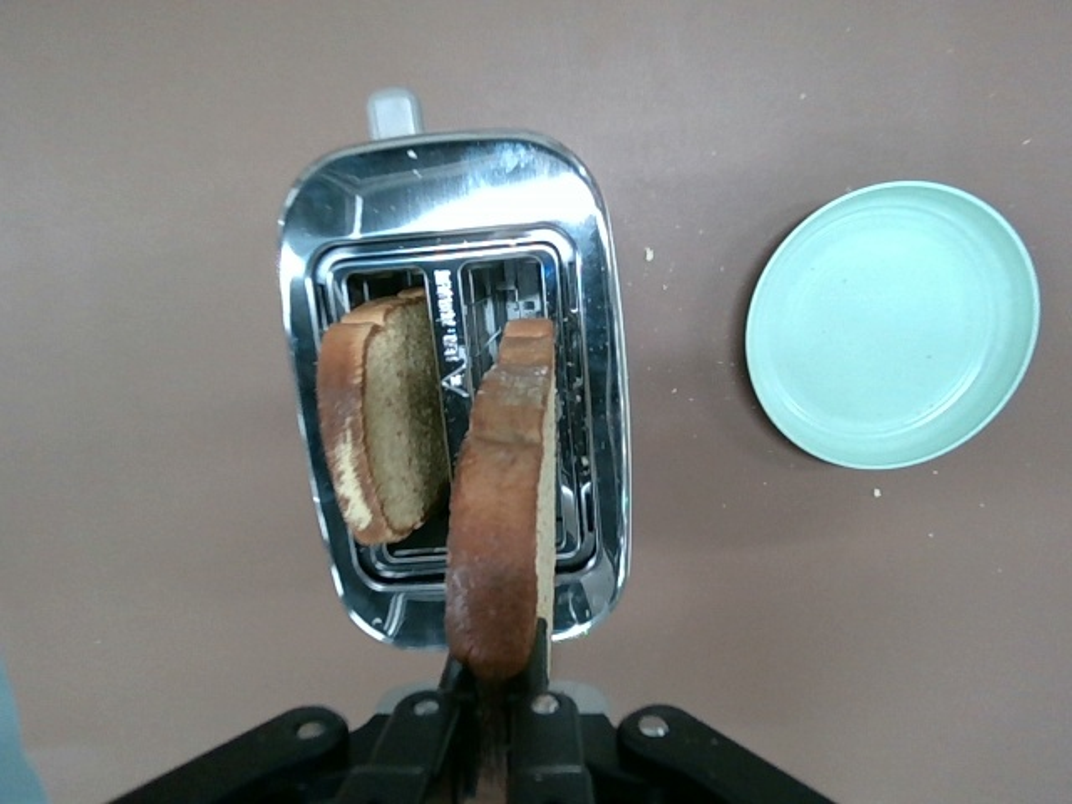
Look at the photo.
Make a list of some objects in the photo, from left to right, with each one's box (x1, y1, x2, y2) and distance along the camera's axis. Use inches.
1. silver toaster: [278, 90, 630, 648]; 11.0 in
2. mint green plate: [745, 181, 1040, 469]; 18.1 in

